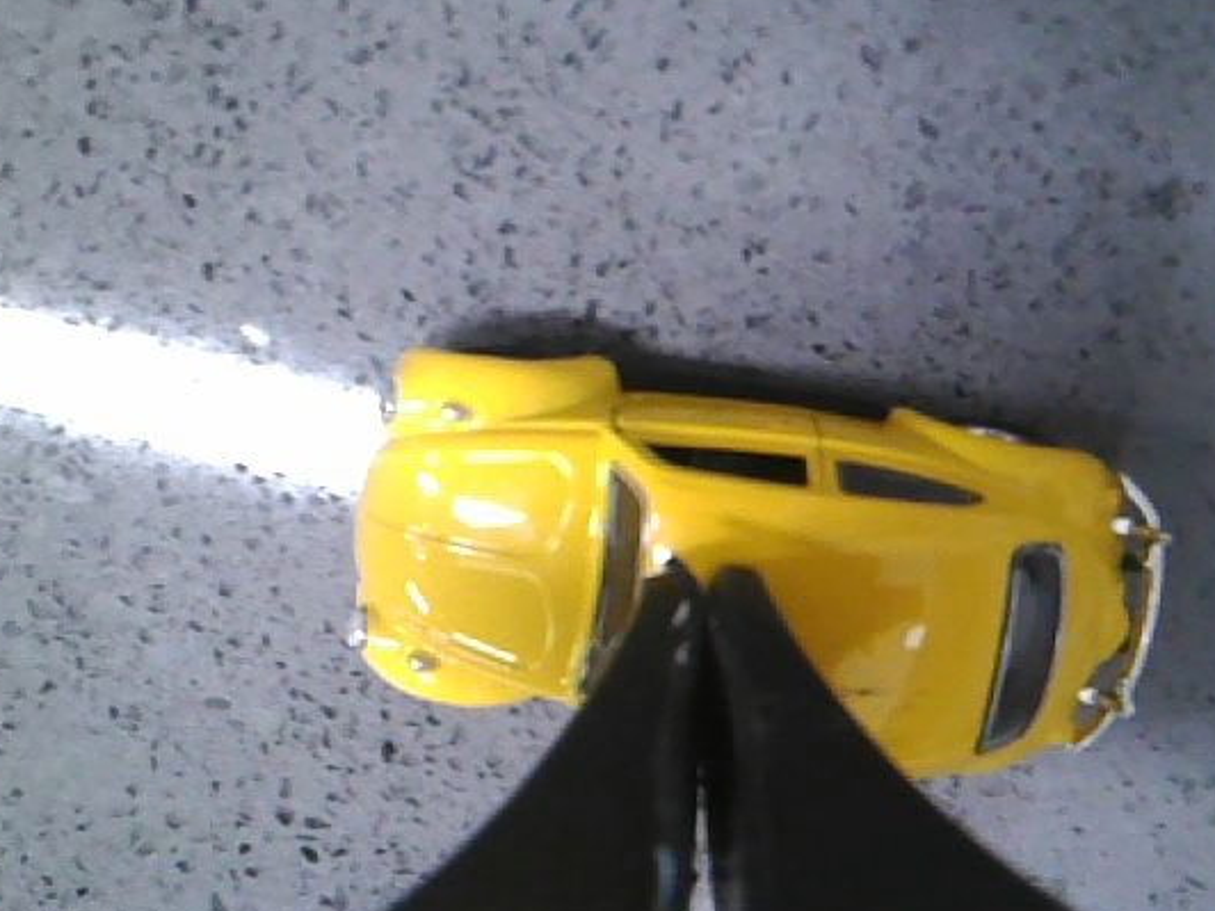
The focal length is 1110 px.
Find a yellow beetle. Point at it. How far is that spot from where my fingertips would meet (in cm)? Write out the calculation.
Where the fingertips would meet: at (711, 655), depth ~ 11.7 cm
Yellow beetle: at (967, 576), depth ~ 13.3 cm
Ahead = object depth - fingertip depth = 13.3 - 11.7 = 1.6 cm
Right of the fingertips ~ 3.0 cm
Down from the fingertips ~ -0.5 cm
Total distance = sqrt(ahead**2 + right**2 + down**2) = sqrt(1.6**2 + 3.0**2 + (-0.5)**2) = 3.4 cm
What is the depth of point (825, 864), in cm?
6.7
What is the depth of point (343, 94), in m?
0.16
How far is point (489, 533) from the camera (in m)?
0.13
